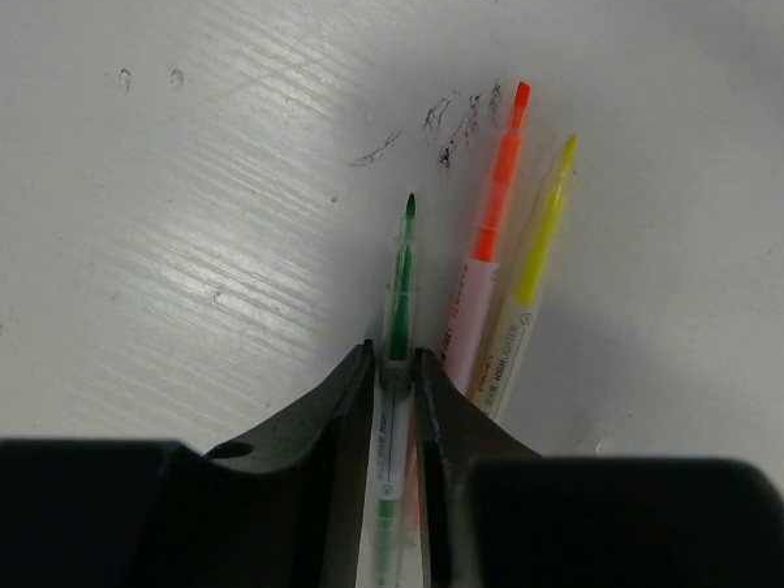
Does the ray from the fingers go within 5 centimetres of the green pen at (x=401, y=275)? Answer: Yep.
Which way is the orange pen at (x=495, y=203) from the gripper, left or right? Answer: For the orange pen at (x=495, y=203), it's right.
How far away along the pointing direction is the orange pen at (x=495, y=203) from the gripper fingertips in centimetres? Answer: 2.5 centimetres or so.
